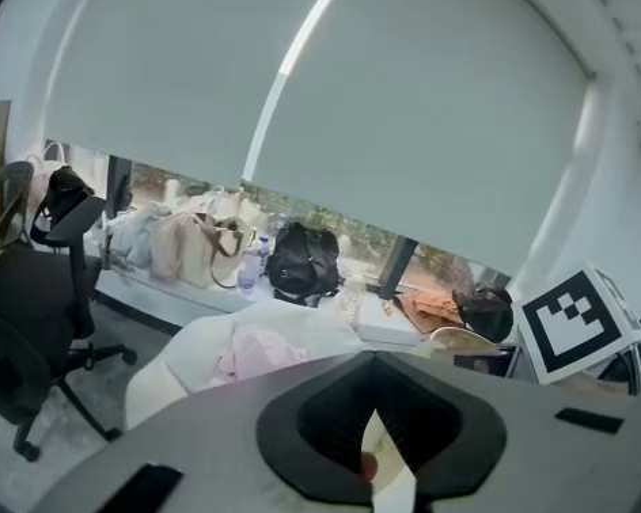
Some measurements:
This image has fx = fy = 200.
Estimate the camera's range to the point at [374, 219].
Around 0.90 m

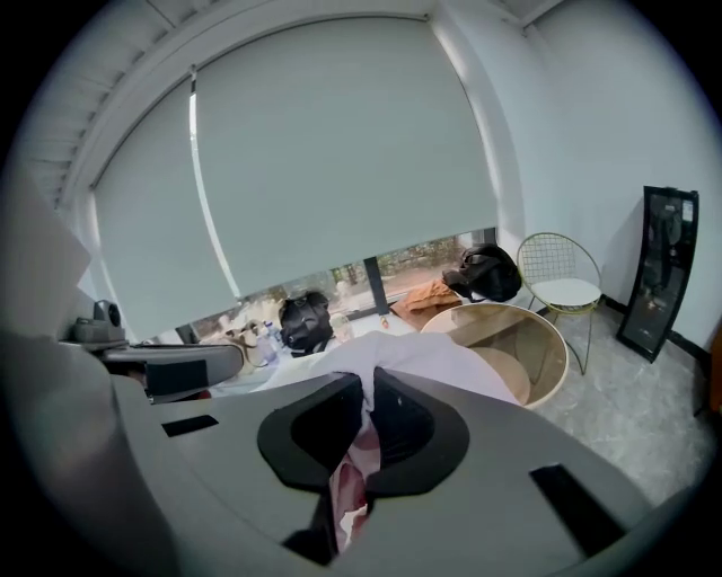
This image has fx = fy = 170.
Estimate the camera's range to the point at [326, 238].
Around 0.85 m

